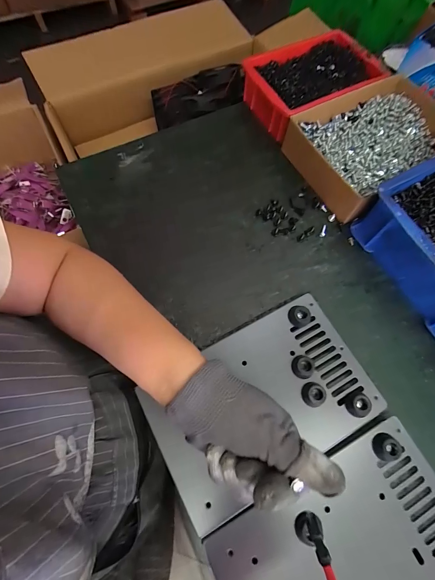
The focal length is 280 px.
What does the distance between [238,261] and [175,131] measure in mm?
245

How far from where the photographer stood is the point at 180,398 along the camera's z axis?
21.1 centimetres

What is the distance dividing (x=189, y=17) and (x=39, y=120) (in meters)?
0.482

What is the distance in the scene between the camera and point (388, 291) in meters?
0.367

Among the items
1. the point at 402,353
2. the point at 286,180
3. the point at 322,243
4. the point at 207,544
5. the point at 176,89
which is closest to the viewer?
the point at 207,544

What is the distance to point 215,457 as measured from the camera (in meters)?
0.210

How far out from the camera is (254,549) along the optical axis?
0.258 m

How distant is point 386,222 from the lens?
33.1 cm

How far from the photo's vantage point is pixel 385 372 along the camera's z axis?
12.98 inches

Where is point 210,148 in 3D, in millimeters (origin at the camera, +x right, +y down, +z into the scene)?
(-11, -221, 445)

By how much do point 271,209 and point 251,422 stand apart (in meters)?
0.294

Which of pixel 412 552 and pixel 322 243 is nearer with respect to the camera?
pixel 412 552

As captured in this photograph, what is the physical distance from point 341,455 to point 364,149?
1.368 feet

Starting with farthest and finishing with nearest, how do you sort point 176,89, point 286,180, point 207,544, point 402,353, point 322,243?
point 176,89 → point 286,180 → point 322,243 → point 402,353 → point 207,544

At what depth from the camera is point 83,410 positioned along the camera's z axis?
0.779 feet

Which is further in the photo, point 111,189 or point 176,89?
point 176,89

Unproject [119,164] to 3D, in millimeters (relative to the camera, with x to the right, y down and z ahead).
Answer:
(-146, -187, 422)

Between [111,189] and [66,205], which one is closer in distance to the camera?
[111,189]

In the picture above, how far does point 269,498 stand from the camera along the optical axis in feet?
0.560

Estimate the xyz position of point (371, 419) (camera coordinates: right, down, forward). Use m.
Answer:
(0.161, 0.136, 0.297)

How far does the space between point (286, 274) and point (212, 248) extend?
0.104 meters

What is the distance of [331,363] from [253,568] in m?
0.202

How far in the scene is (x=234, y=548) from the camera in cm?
25.7
